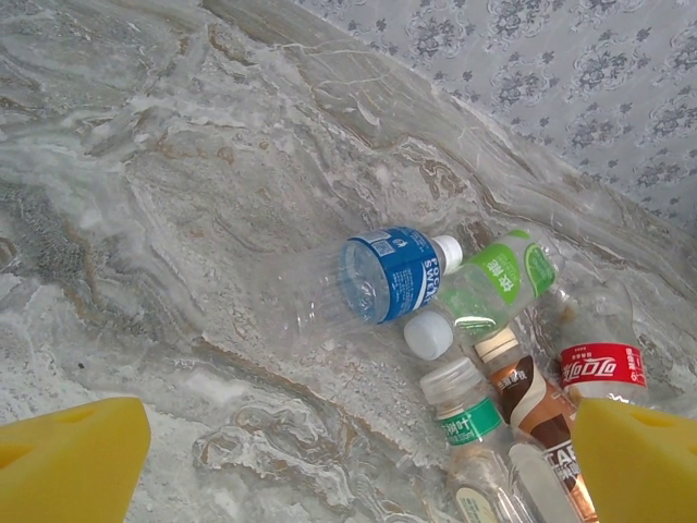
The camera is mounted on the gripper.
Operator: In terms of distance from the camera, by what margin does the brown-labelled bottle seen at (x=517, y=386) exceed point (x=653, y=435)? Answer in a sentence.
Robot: The front-to-back separation from point (x=653, y=435) back to the brown-labelled bottle seen at (x=517, y=386) is 0.249 metres.
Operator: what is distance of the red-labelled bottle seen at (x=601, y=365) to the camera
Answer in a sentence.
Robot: The red-labelled bottle seen at (x=601, y=365) appears at a camera distance of 0.339 metres.
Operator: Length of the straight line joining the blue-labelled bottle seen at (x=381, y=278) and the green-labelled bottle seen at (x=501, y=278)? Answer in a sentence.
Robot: The distance of the blue-labelled bottle seen at (x=381, y=278) from the green-labelled bottle seen at (x=501, y=278) is about 0.105 metres.
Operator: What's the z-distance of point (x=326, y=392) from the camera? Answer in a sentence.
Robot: Along the camera's viewing axis, point (x=326, y=392) is 0.291 metres out.
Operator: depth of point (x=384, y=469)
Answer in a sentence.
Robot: Point (x=384, y=469) lies at roughly 0.285 metres from the camera.
